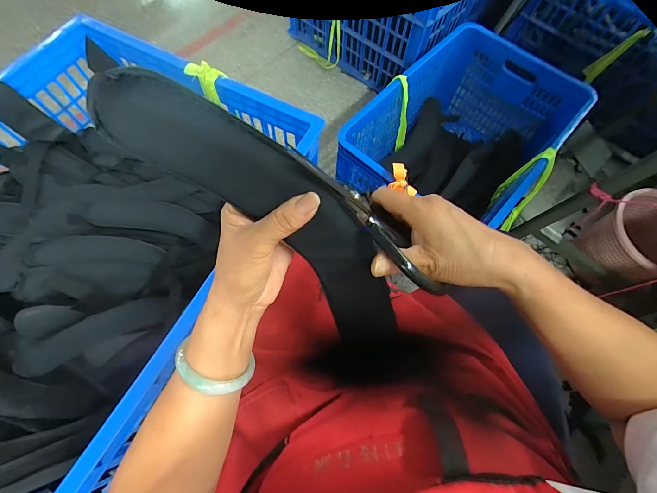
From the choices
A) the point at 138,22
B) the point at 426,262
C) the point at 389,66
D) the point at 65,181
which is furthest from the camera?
the point at 138,22

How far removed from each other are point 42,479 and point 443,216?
719 millimetres

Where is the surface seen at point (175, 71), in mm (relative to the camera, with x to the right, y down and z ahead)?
(-334, -382, 686)

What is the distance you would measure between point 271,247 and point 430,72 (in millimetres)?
870

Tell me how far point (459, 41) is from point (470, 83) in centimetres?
14.0

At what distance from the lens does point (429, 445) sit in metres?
0.272

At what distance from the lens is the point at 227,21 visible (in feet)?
4.148

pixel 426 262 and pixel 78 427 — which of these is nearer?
pixel 426 262

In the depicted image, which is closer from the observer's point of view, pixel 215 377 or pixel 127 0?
pixel 215 377

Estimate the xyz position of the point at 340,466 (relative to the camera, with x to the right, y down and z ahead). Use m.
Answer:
(0.011, 0.198, 0.282)

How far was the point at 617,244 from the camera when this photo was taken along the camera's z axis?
2.450 feet

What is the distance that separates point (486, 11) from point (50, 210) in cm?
132.1

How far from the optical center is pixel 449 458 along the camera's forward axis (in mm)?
257

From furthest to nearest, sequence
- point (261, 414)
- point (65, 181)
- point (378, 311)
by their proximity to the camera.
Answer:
1. point (65, 181)
2. point (261, 414)
3. point (378, 311)

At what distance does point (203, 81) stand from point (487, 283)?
2.127 ft

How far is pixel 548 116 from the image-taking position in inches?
34.45

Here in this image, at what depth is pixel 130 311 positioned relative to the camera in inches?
24.58

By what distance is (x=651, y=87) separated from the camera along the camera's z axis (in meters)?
0.853

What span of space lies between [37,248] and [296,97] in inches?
34.71

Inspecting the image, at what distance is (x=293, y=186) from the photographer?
9.08 inches

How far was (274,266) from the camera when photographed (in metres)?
0.282

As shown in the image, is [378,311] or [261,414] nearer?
[378,311]

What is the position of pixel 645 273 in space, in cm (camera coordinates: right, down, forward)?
(70.5, 5.9, 70.0)
